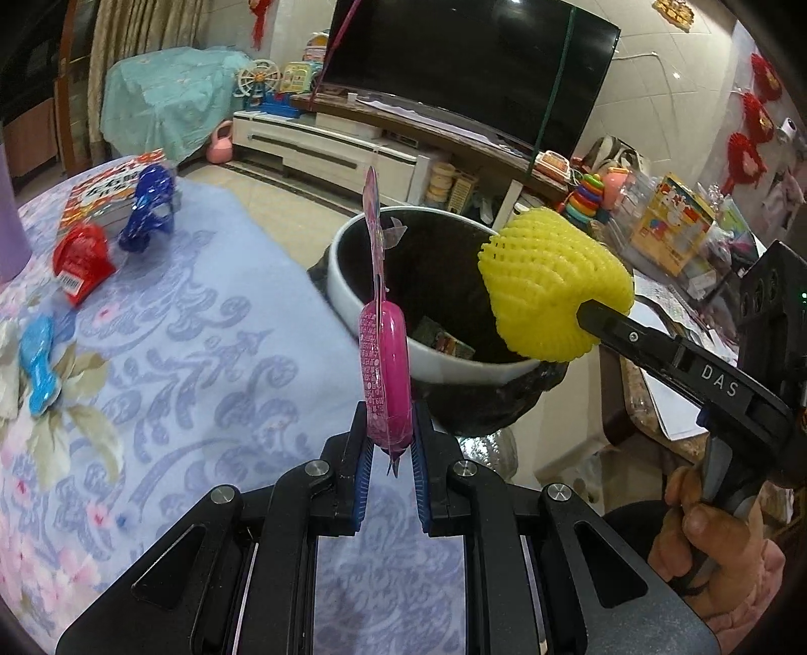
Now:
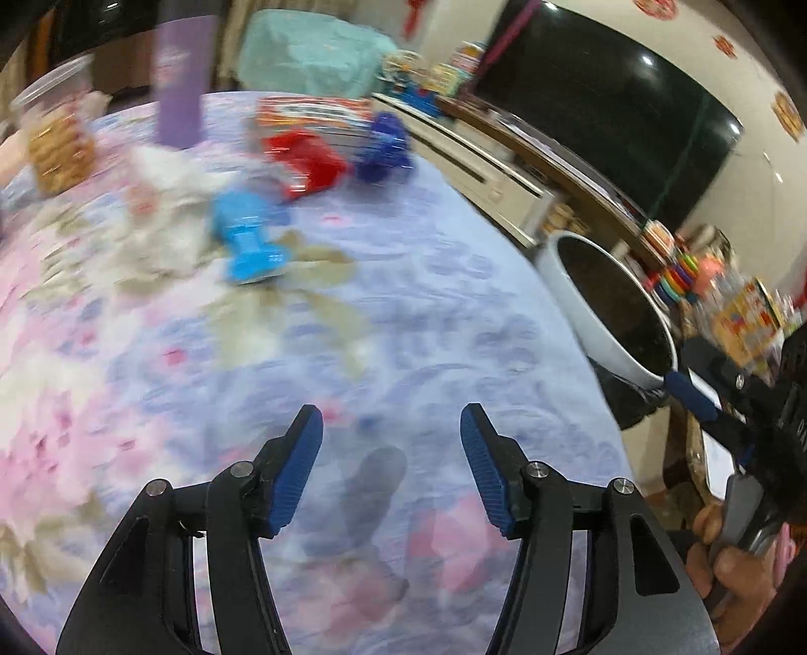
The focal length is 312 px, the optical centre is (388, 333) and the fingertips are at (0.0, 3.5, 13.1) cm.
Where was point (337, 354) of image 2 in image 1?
[100, 461]
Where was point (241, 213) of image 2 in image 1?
[34, 344]
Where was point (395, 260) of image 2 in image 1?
[143, 342]
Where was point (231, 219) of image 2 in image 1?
[28, 355]
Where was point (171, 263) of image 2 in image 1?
[2, 412]
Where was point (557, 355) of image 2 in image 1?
[321, 395]
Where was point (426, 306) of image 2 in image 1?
[164, 387]
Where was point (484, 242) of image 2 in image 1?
[244, 275]
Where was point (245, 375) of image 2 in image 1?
[53, 493]
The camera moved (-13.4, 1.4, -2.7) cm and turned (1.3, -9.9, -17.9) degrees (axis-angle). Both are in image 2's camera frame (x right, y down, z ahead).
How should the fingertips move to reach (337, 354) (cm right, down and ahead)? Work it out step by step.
Match in image 1: (100, 461)
Lens distortion: too large to triangulate
Estimated depth ≈ 16.0 cm
Right of the camera = (x - centre x) * depth / focal length = (337 - 388) * 16.0 / 312 = -2.6 cm
Down from the camera = (y - centre y) * depth / focal length = (354 - 333) * 16.0 / 312 = 1.1 cm
Offset = (right, down, depth) - fingertips = (-2.6, 1.1, 16.0) - (0.0, 3.5, 13.1) = (-2.6, -2.4, 2.9) cm
Is that point where the fingertips would close? no
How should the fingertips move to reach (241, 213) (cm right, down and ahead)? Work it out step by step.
Match in image 1: (34, 344)
Lens distortion: too large to triangulate
Estimated depth ≈ 18.5 cm
Right of the camera ≈ -10.1 cm
Down from the camera ≈ -8.2 cm
Offset = (right, down, depth) - fingertips = (-10.1, -8.2, 18.5) - (0.0, 3.5, 13.1) = (-10.1, -11.7, 5.4) cm
Is that point where the fingertips would close? no
